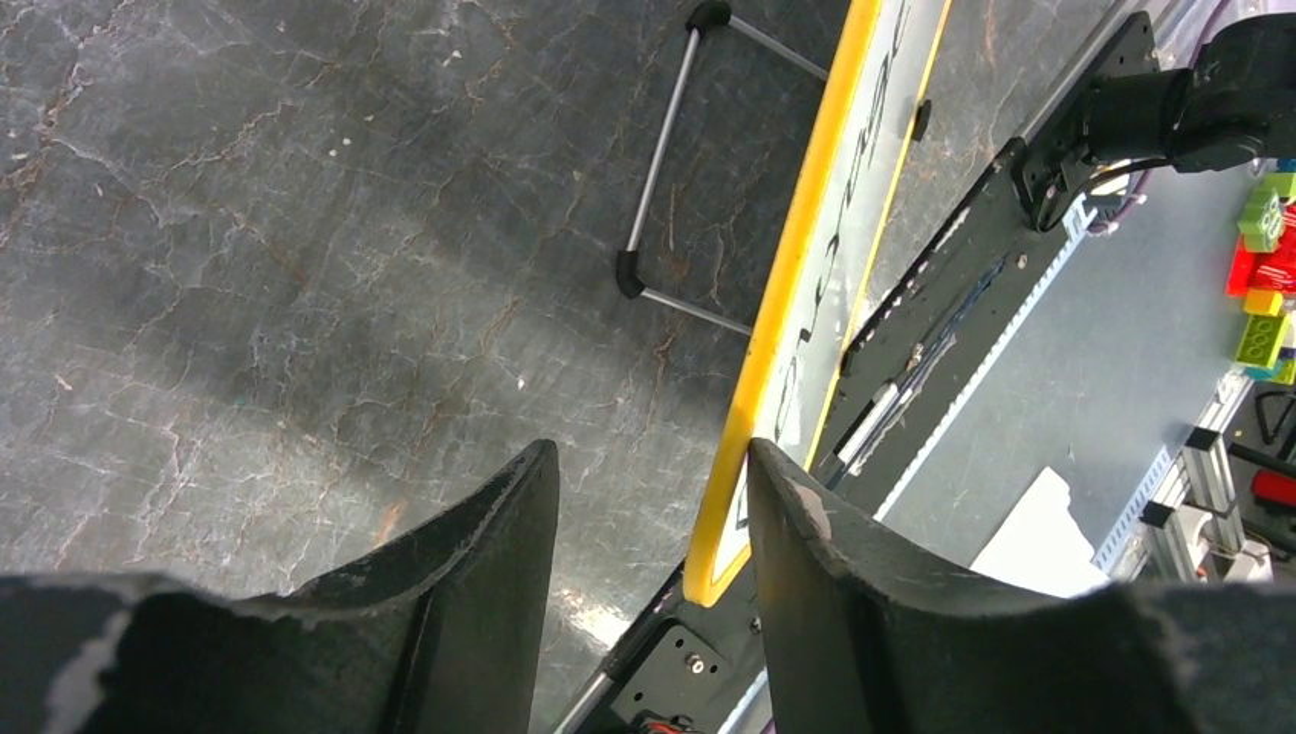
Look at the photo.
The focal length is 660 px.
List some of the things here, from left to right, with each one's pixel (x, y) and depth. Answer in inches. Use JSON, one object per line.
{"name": "red toy block", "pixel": [1244, 263], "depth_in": 29.9}
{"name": "yellow toy block", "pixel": [1258, 302], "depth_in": 30.6}
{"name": "green toy block", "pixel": [1260, 346], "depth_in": 31.0}
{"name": "green toy block", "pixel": [1261, 224], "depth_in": 28.4}

